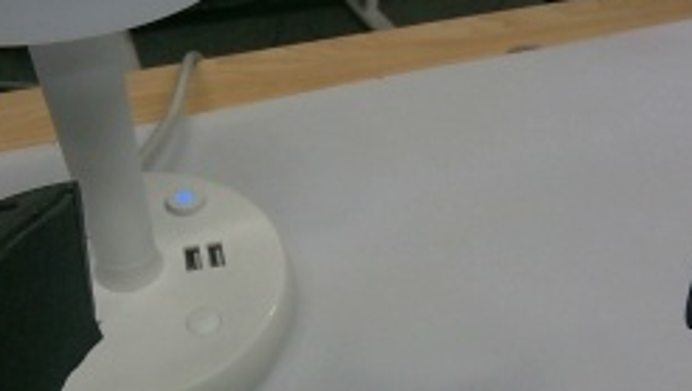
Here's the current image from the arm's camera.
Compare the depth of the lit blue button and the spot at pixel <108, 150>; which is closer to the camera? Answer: the spot at pixel <108, 150>
